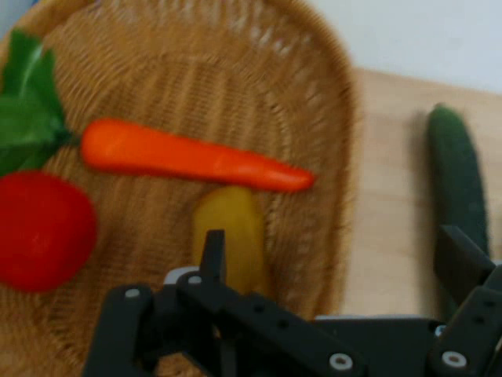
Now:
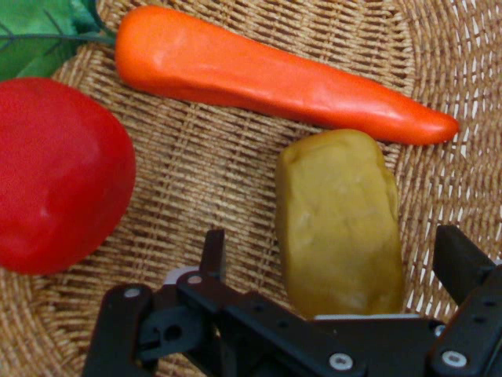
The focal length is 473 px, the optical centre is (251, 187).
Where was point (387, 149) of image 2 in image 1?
[272, 197]
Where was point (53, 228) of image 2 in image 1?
[45, 259]
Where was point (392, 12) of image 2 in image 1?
[272, 107]
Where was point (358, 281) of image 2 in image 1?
[237, 280]
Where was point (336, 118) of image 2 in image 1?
[233, 179]
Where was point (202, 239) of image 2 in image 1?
[147, 267]
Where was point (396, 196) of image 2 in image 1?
[261, 225]
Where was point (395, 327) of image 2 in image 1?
on the gripper
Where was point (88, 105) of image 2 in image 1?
[65, 183]
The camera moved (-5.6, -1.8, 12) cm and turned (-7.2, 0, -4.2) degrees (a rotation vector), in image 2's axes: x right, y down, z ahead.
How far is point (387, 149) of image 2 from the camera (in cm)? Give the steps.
Same point in image 1: (272, 197)
Lens distortion: small
Corrected for the turn = (272, 197) rotated by (7.2, 0, 4.2) degrees = (274, 139)
Disparity in x = 274 - 387 = -113 px
Pixels from centre = 274 - 251 = 23 px
Depth = (focal length * move right - pixels from centre * move ahead) / disparity = (473 * (-5.6) - 23 * 12) / (-113) = (-2648.8 - 276) / (-113) = -2924.8 / (-113) = 25.9 cm
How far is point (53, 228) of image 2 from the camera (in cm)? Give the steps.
Same point in image 1: (45, 259)
Lens distortion: small
Corrected for the turn = (45, 259) rotated by (7.2, 0, 4.2) degrees = (44, 184)
Disparity in y = 184 - 228 = -44 px
Pixels from centre = 184 - 187 = -3 px
Depth = (focal length * move down - pixels from centre * move ahead) / disparity = (473 * (-1.8) - (-3) * 12) / (-44) = (-851.4 - (-36)) / (-44) = -815.4 / (-44) = 18.5 cm
